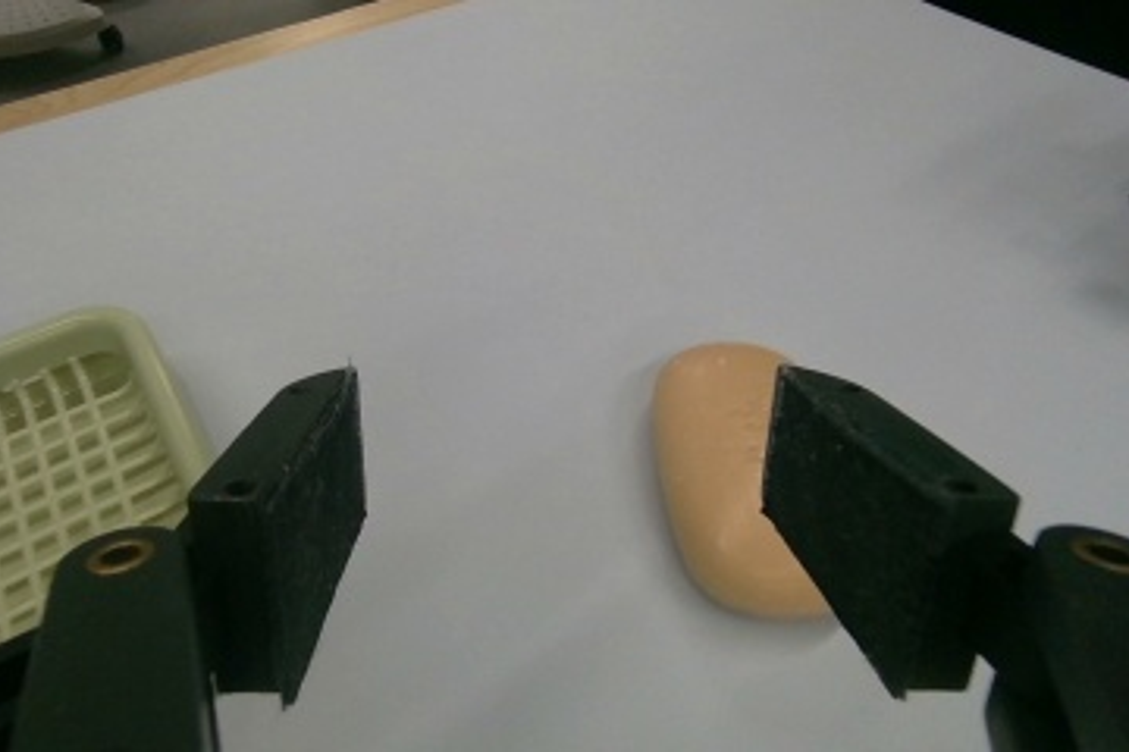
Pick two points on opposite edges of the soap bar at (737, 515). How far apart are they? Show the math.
Actual span ~ 8.2 cm
Opposite edges: (710, 347), (754, 613)
Span in pixels = sqrt((754 - 710)**2 + (613 - 347)**2) = 270 px
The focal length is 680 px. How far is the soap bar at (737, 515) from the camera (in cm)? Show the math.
Distance from the camera = focal length * actual span / span in pixels = 680 * 8.2 / 270 = 20.7 cm
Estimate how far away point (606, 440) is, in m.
0.22
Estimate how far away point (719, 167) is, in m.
0.32
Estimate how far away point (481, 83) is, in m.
0.37
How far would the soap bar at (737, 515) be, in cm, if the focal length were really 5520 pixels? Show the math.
Distance from the camera = focal length * actual span / span in pixels = 5520 * 8.2 / 270 = 167.6 cm
